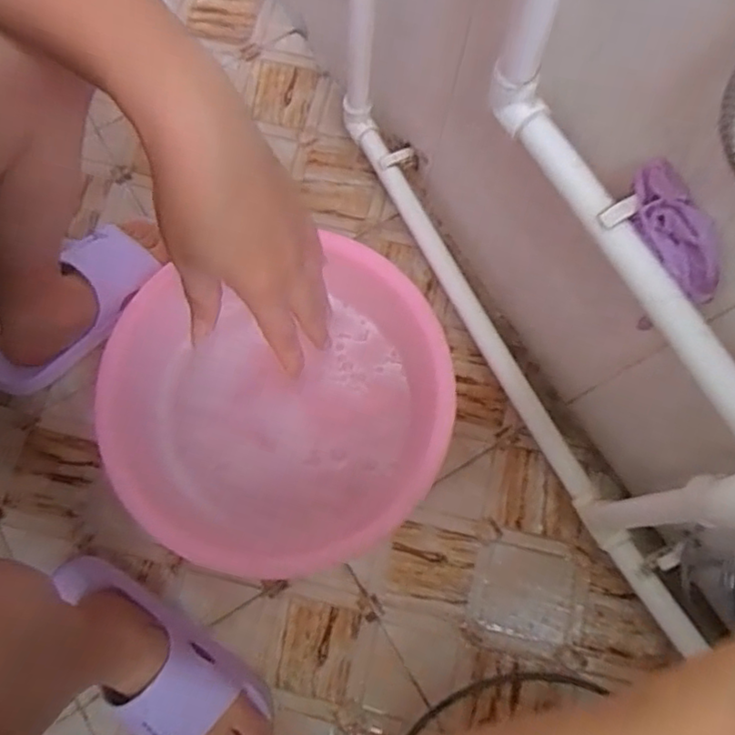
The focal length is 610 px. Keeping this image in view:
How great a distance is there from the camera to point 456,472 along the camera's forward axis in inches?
26.63

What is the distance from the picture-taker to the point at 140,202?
0.757 m

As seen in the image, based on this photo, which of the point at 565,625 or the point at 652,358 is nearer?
the point at 652,358

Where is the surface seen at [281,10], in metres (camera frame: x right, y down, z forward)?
(-0.114, -0.472, 0.806)

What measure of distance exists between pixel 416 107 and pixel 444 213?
12.5 centimetres

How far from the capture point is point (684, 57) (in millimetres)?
345

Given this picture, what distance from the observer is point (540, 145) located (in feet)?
1.399

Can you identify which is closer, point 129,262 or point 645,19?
point 645,19

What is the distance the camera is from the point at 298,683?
62.4cm

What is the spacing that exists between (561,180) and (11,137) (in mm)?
359

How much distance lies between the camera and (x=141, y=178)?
76.0 cm

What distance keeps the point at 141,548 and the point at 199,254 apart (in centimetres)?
45.9

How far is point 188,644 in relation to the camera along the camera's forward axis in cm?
60.2

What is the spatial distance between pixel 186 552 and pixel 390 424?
0.244 metres

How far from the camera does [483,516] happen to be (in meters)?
0.665

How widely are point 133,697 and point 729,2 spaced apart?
673 millimetres

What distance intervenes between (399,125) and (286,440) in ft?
1.248

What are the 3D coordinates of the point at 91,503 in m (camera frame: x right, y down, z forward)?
(-0.301, 0.148, 0.664)

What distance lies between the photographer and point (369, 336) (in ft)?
2.261

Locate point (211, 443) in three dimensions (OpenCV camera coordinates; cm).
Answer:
(-16.6, 8.1, 64.8)

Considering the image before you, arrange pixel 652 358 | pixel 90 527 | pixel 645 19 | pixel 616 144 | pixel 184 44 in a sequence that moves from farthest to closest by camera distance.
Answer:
pixel 90 527 → pixel 652 358 → pixel 616 144 → pixel 645 19 → pixel 184 44

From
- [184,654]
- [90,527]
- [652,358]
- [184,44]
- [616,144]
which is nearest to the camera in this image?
[184,44]
